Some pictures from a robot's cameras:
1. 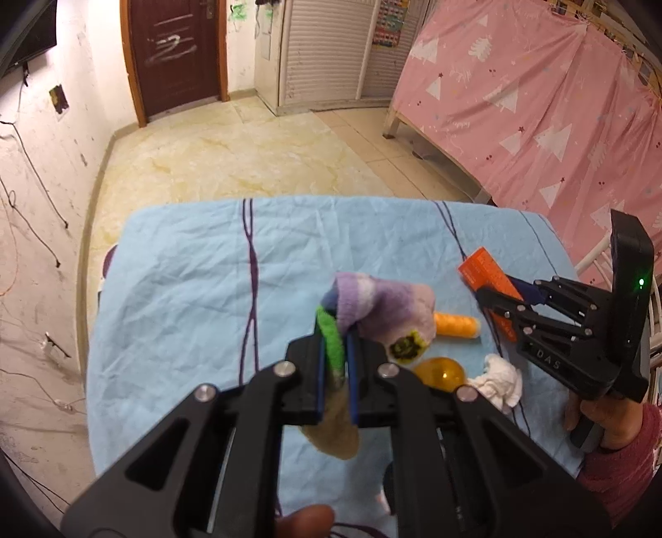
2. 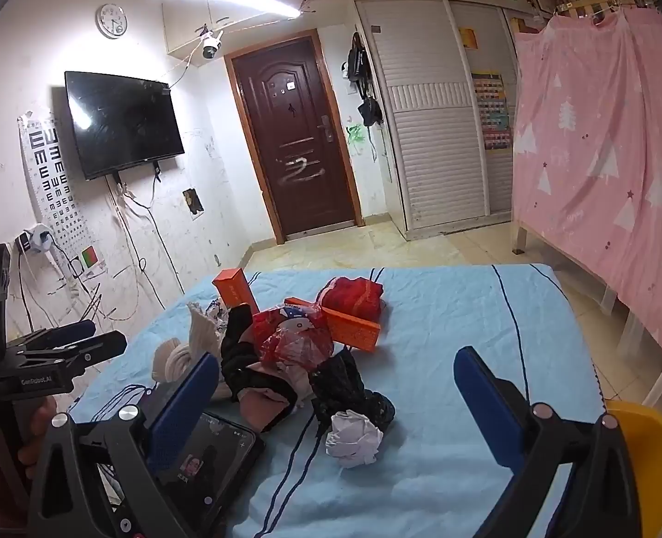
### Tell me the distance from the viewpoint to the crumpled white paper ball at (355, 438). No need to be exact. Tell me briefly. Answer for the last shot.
Roughly 15 centimeters from the viewpoint.

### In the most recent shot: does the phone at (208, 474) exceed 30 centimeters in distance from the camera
No

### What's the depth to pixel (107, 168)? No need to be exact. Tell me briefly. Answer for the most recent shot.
The depth is 92 centimeters.

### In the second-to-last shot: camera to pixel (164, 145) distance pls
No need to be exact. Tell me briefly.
It's 146 centimeters away.

